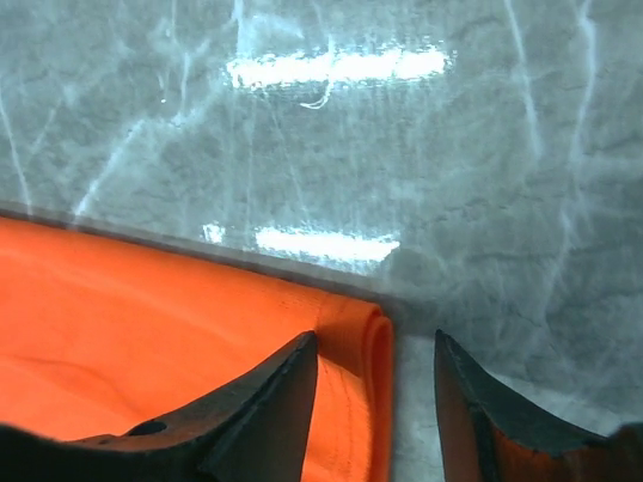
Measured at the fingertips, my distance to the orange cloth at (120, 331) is one hundred thirty-one millimetres.
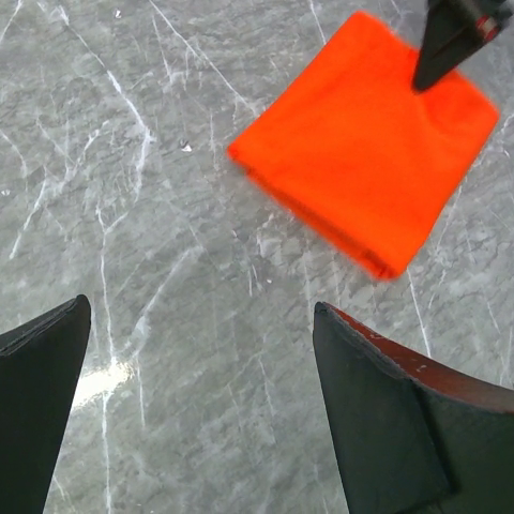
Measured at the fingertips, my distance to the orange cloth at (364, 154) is three hundred thirty-nine millimetres.
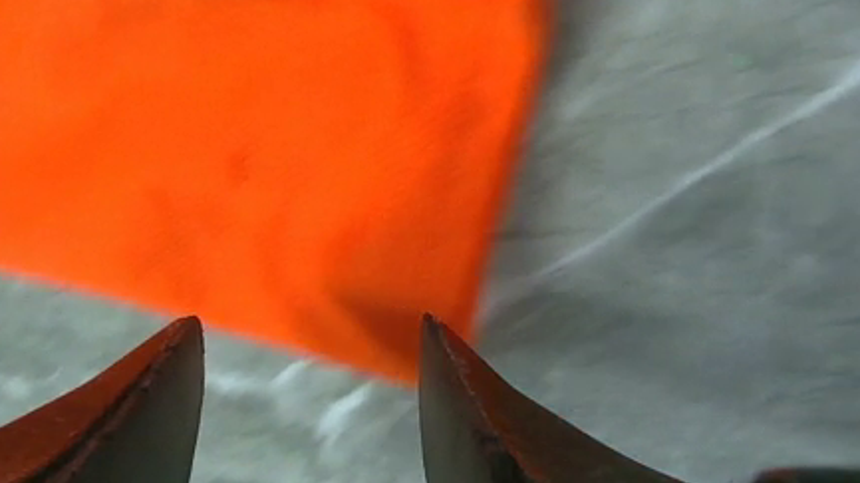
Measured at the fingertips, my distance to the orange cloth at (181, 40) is sixty-seven millimetres.
